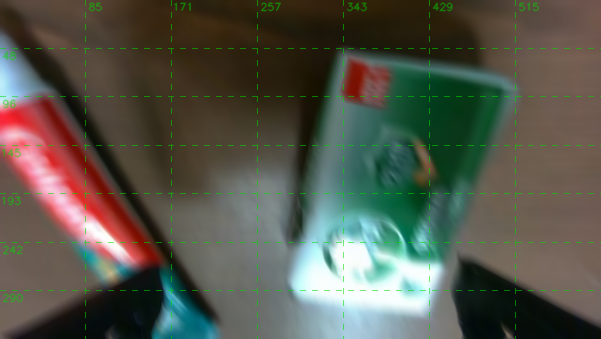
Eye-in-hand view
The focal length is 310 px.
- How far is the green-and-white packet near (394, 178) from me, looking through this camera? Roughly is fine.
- 9 cm.
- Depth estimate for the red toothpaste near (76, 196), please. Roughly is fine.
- 11 cm.
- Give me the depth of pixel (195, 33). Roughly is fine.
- 11 cm.
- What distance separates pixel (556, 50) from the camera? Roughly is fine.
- 11 cm.
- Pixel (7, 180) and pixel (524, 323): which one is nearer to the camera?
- Pixel (524, 323).
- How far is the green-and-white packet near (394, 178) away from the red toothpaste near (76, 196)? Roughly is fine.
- 11 cm.
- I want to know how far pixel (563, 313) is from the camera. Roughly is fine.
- 6 cm.
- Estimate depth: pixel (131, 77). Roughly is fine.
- 11 cm.
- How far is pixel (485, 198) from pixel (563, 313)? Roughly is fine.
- 7 cm.
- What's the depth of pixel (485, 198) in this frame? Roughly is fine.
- 13 cm.
